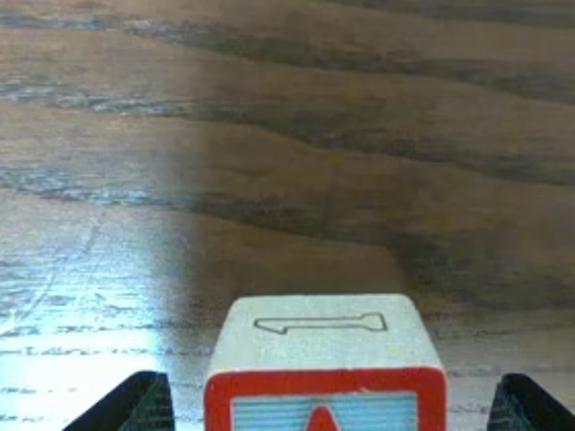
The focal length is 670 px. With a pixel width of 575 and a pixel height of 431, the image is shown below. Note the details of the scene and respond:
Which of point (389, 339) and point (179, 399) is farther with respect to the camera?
point (179, 399)

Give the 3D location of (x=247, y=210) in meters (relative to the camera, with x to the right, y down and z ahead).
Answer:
(-0.006, -0.001, 0.108)

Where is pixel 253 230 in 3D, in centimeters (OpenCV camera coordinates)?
(-0.5, 0.2, 10.9)

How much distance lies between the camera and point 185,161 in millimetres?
107

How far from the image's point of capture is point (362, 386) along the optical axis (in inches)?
3.17

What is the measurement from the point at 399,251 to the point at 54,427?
64 millimetres

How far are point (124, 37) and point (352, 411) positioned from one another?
0.213 ft

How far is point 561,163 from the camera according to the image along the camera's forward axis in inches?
4.15

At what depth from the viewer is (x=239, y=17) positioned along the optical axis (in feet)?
0.337

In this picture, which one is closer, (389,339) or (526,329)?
(389,339)

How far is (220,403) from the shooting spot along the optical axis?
0.267ft

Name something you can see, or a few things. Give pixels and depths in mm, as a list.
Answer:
- block (325, 425): 81 mm

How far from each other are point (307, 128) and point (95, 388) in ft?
0.181

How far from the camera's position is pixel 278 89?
0.105 m

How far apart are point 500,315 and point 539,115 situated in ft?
0.109

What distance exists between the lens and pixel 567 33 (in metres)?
0.102

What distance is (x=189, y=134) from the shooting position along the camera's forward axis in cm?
10.6
